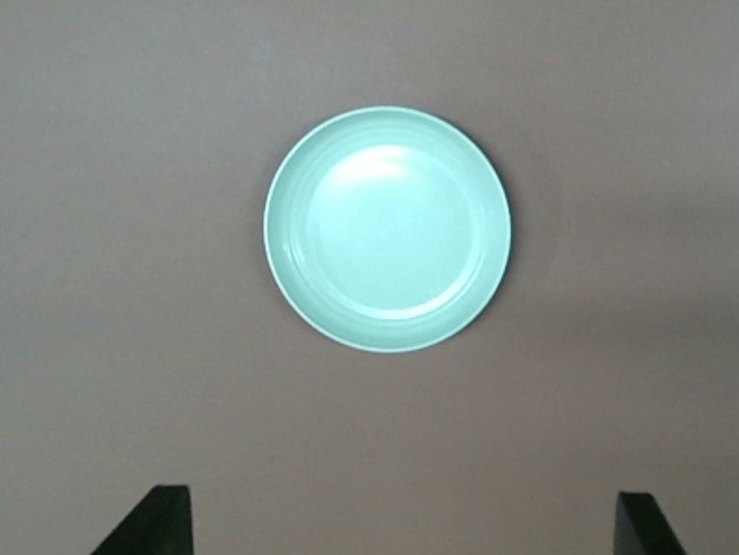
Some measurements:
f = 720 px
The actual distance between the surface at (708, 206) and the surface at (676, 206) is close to 2.6 cm.
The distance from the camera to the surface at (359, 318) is 61.6 cm.
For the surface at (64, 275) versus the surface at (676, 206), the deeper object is the surface at (64, 275).
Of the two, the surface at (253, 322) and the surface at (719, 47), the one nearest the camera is the surface at (719, 47).
